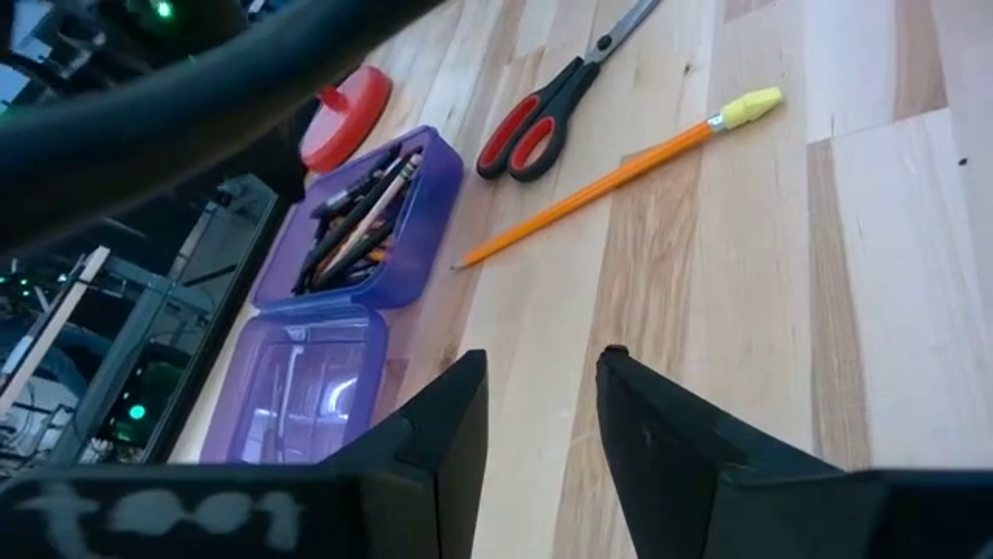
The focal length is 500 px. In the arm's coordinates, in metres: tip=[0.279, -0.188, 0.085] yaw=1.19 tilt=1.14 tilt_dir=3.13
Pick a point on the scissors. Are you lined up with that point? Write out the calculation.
Scissors: pixel (534, 132)
Where the gripper would land if lowered straight down: (710, 480)
Gap right in the picture ≈ -0.054 m
Gap up in the picture ≈ 0.228 m
Picture right, in the arm's axes = (cos(yaw), sin(yaw)) = (cos(1.19), sin(1.19)) = (0.372, 0.928)
Picture up, in the arm's axes = (-sin(yaw), cos(yaw)) = (-0.928, 0.372)
Move = gap right · picture right + gap up · picture up = -0.054 · (0.372, 0.928) + 0.228 · (-0.928, 0.372) = (-0.232, 0.035) m
Target = tip + move = (0.279, -0.188) + (-0.232, 0.035) = (0.047, -0.153) m
Length of the move = √((-0.232)² + 0.035²) = 0.235 m
Lined up (within 0.02 m)? 0.235 ≥ 0.02, so no
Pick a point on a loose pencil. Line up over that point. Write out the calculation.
Loose pencil: pixel (598, 185)
Where the gripper would land if lowered straight down: (710, 480)
Gap right in the picture ≈ -0.019 m
Gap up in the picture ≈ 0.156 m
Picture right, in the arm's axes = (cos(yaw), sin(yaw)) = (cos(1.19), sin(1.19)) = (0.372, 0.928)
Picture up, in the arm's axes = (-sin(yaw), cos(yaw)) = (-0.928, 0.372)
Move = gap right · picture right + gap up · picture up = -0.019 · (0.372, 0.928) + 0.156 · (-0.928, 0.372) = (-0.152, 0.040) m
Target = tip + move = (0.279, -0.188) + (-0.152, 0.040) = (0.127, -0.148) m
Length of the move = √((-0.152)² + 0.040²) = 0.157 m
Lined up already (within 0.02 m)? 0.157 ≥ 0.02, so no
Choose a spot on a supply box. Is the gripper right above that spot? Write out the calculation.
Supply box: pixel (317, 365)
Where the gripper would land if lowered straight down: (710, 480)
Gap right in the picture ≈ -0.266 m
Gap up in the picture ≈ 0.133 m
Picture right, in the arm's axes = (cos(yaw), sin(yaw)) = (cos(1.19), sin(1.19)) = (0.372, 0.928)
Picture up, in the arm's axes = (-sin(yaw), cos(yaw)) = (-0.928, 0.372)
Move = gap right · picture right + gap up · picture up = -0.266 · (0.372, 0.928) + 0.133 · (-0.928, 0.372) = (-0.222, -0.197) m
Target = tip + move = (0.279, -0.188) + (-0.222, -0.197) = (0.057, -0.385) m
Length of the move = √((-0.222)² + (-0.197)²) = 0.297 m
Lined up (within 0.02 m)? 0.297 ≥ 0.02, so no
